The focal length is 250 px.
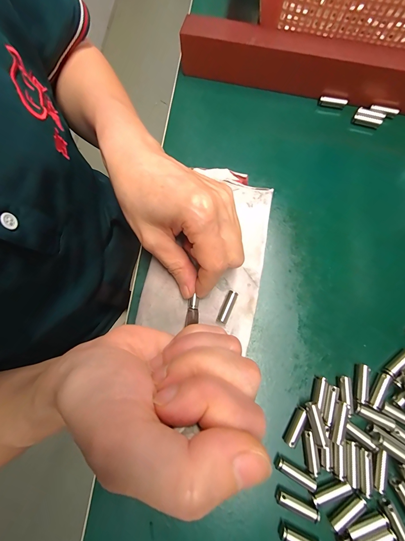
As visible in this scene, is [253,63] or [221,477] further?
[253,63]

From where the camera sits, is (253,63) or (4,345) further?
(253,63)

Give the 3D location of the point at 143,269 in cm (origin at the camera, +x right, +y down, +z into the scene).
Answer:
(-4.8, -0.1, 20.4)

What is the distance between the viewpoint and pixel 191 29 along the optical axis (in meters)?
0.224

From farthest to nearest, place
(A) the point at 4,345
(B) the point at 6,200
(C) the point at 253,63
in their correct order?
(C) the point at 253,63 > (A) the point at 4,345 > (B) the point at 6,200

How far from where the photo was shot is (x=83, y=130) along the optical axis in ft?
0.812

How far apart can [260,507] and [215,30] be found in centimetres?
36.6

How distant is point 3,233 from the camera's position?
6.03 inches

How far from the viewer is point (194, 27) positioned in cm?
22.3

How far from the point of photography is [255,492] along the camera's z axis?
0.161m

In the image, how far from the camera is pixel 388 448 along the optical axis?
15.4cm

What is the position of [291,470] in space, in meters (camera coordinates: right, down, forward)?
(0.056, 0.125, 0.158)

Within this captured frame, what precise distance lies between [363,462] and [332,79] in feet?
1.000

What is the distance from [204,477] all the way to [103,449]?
3.1cm

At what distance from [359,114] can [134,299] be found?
0.264 metres

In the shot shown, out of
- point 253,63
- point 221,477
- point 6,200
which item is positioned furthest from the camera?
point 253,63

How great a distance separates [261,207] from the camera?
21.5cm

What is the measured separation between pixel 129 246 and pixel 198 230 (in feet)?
0.720

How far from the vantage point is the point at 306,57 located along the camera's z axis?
0.220 m

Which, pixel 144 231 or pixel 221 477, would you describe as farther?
pixel 144 231

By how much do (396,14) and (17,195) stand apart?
0.326m

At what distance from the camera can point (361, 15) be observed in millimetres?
217

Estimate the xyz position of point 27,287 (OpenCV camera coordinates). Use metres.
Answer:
(-0.137, 0.013, 0.198)
